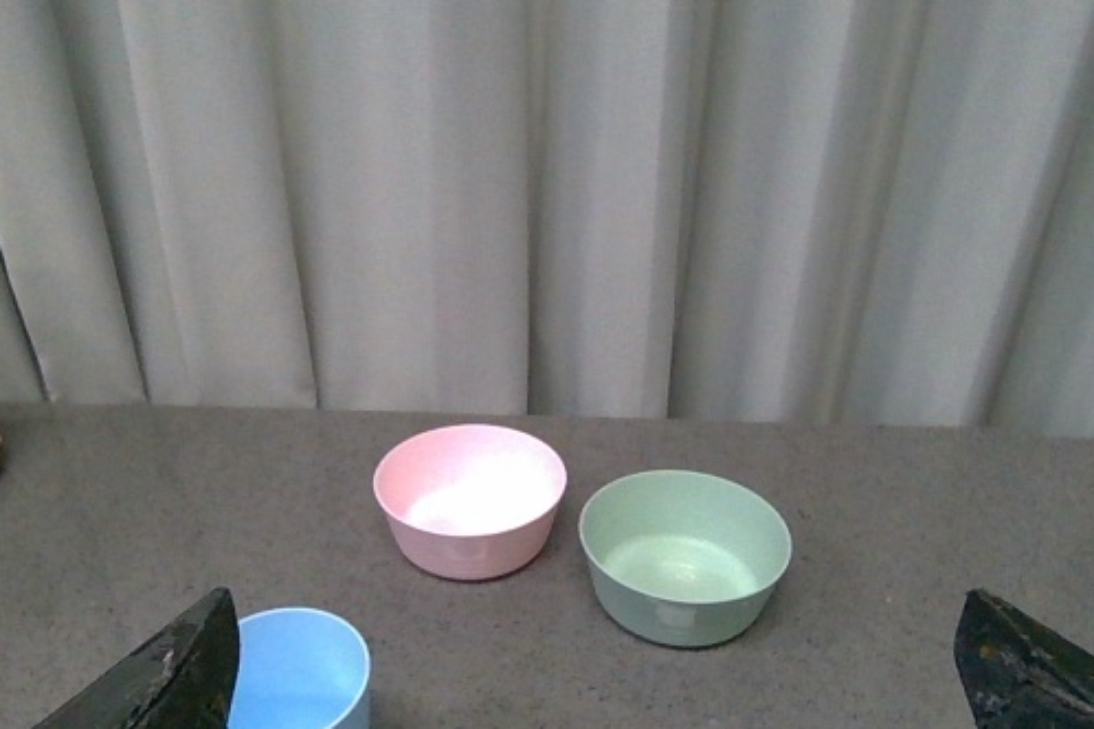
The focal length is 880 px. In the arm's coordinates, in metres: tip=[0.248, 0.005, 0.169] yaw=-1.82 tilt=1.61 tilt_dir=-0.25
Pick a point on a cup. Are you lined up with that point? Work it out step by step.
Cup: pixel (299, 712)
Where the gripper would land if lowered vertically: below the picture
Offset right in the picture ≈ -0.117 m
Offset up in the picture ≈ 0.224 m
Picture right, in the arm's axes = (cos(yaw), sin(yaw)) = (cos(-1.82), sin(-1.82)) = (-0.247, -0.969)
Picture up, in the arm's axes = (-sin(yaw), cos(yaw)) = (0.969, -0.247)
Move = offset right · picture right + offset up · picture up = -0.117 · (-0.247, -0.969) + 0.224 · (0.969, -0.247) = (0.246, 0.058) m
New position = tip + move = (0.248, 0.005) + (0.246, 0.058) = (0.494, 0.063) m
Distance to move = √(0.246² + 0.058²) = 0.253 m
Lined up (within 0.02 m)? 0.253 ≥ 0.02, so no
